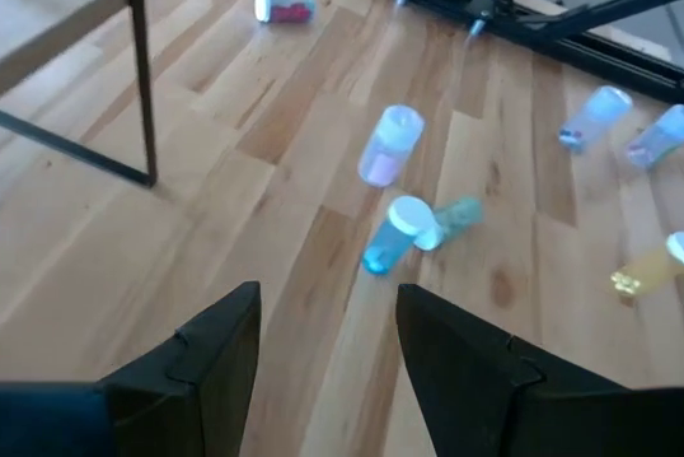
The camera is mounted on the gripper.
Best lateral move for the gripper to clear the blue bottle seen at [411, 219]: left.
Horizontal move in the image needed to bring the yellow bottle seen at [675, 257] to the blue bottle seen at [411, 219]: left.
